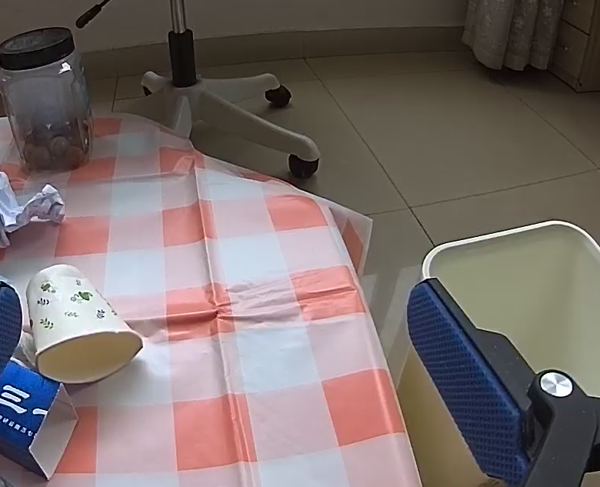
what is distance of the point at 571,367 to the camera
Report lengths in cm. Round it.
51 cm
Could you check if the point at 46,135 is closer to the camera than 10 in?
no
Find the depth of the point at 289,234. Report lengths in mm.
473 mm
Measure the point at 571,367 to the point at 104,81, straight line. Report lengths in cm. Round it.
139 cm
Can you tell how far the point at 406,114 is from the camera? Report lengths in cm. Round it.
121 cm
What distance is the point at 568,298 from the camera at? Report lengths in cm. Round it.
51 cm
